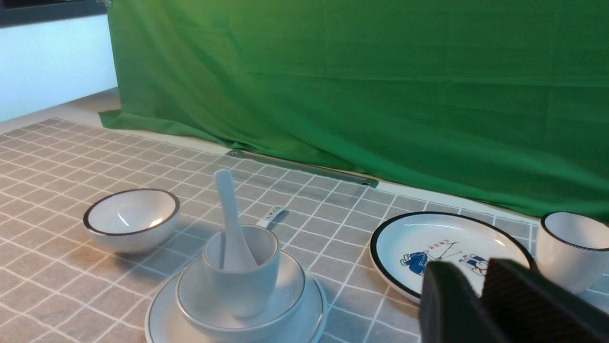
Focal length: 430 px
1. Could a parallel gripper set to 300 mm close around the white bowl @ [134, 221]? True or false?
True.
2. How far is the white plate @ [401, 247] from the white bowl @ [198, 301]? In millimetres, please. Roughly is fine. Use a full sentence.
The straight-line distance between the white plate @ [401, 247] and the white bowl @ [198, 301] is 260 mm.
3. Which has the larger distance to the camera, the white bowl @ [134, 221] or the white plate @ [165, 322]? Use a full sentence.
When the white bowl @ [134, 221] and the white plate @ [165, 322] are compared by camera distance, the farther is the white bowl.
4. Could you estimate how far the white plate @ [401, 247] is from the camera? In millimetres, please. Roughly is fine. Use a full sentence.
The camera sees the white plate @ [401, 247] at a depth of 553 mm.
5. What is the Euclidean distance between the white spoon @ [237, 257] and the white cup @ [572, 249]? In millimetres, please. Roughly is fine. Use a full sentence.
The distance of the white spoon @ [237, 257] from the white cup @ [572, 249] is about 341 mm.
